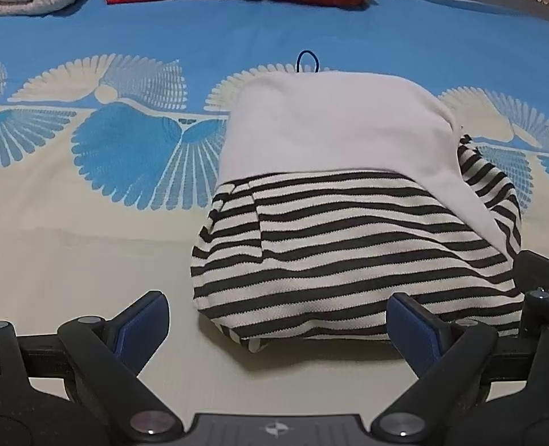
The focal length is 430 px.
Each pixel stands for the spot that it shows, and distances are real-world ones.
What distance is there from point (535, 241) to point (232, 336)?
1.127 ft

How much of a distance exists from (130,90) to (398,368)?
48.5cm

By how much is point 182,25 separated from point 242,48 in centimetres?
14.7

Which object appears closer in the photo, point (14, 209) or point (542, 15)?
point (14, 209)

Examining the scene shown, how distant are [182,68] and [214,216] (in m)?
0.348

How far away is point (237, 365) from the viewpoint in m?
0.304

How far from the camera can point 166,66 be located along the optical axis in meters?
0.594

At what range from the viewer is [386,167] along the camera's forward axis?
0.357 metres

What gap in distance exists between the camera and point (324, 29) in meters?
0.729

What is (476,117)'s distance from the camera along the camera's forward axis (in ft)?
1.855

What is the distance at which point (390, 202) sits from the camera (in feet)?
1.092

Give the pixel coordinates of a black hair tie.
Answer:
[306, 62]

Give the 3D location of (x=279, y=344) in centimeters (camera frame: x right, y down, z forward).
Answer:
(0.4, 9.5, 32.0)

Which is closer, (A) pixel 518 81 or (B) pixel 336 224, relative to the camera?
(B) pixel 336 224

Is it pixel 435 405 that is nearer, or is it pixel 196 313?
pixel 435 405

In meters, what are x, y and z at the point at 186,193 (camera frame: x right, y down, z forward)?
(-0.089, -0.029, 0.418)

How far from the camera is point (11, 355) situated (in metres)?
0.074

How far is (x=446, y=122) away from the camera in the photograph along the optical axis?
397mm
